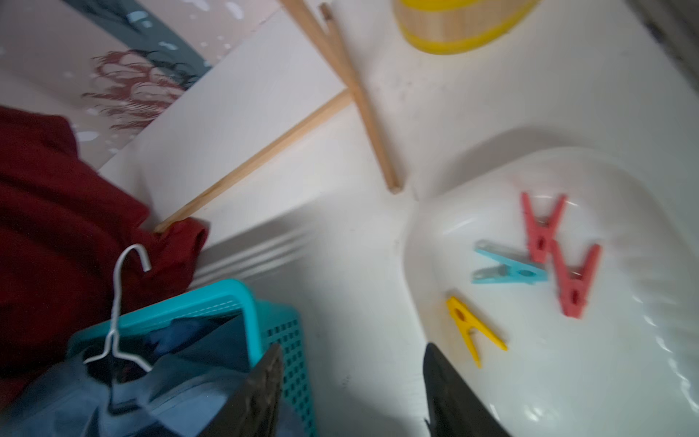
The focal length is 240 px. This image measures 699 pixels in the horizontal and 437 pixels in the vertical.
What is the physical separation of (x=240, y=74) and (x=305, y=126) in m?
0.20

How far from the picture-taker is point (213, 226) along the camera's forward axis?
1.302 feet

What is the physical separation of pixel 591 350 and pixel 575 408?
43 millimetres

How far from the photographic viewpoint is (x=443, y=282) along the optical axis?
0.23 metres

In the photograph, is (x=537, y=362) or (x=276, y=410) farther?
(x=537, y=362)

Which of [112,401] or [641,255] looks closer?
[641,255]

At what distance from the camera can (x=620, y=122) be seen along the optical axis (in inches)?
7.91

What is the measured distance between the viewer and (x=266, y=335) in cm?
21.4

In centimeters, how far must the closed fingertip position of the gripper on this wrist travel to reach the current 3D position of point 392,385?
19.0

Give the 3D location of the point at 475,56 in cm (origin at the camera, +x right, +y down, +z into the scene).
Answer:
(13.2, -15.7, 25.9)

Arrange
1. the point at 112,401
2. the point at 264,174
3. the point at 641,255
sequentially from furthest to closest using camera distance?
the point at 264,174, the point at 112,401, the point at 641,255

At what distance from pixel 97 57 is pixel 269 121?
373mm

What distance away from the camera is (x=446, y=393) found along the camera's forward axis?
7.4 centimetres

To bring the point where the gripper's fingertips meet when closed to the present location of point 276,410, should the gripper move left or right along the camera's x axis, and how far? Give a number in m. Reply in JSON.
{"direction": "left", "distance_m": 0.027}

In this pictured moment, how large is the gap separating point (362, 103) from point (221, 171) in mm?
267

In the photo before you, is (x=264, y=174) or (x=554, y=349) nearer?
(x=554, y=349)

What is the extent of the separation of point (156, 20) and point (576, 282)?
67.0 cm

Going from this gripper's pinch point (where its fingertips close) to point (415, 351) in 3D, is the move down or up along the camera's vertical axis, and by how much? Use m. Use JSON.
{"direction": "down", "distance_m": 0.074}

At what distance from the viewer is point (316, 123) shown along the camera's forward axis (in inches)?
13.13

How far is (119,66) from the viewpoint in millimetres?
469

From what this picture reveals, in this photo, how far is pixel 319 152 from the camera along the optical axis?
12.89 inches

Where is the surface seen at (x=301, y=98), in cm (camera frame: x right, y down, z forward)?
(-7.2, -16.0, 35.7)

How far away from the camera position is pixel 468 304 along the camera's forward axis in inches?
8.80

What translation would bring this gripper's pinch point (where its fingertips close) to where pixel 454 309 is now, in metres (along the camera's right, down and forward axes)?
(0.093, 0.028, 0.126)

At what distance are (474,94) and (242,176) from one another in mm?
329

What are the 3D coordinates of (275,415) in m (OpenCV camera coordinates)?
(-0.026, 0.065, 0.086)

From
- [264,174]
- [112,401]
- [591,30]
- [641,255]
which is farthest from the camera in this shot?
[264,174]
